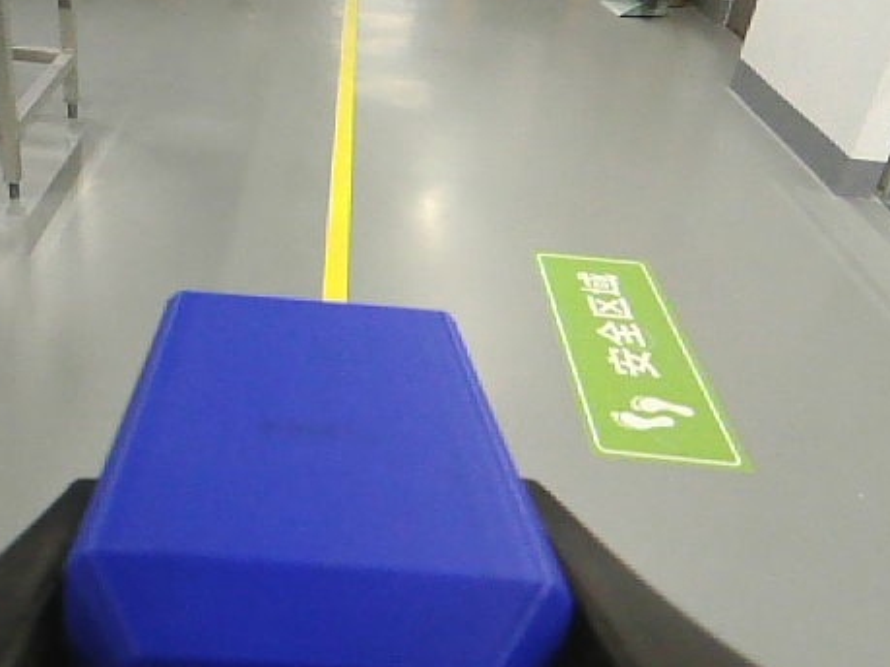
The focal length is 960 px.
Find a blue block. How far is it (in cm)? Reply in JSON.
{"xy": [311, 460], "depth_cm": 10.6}
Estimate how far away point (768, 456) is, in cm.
176.7
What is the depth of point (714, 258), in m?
2.44
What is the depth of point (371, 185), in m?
2.63
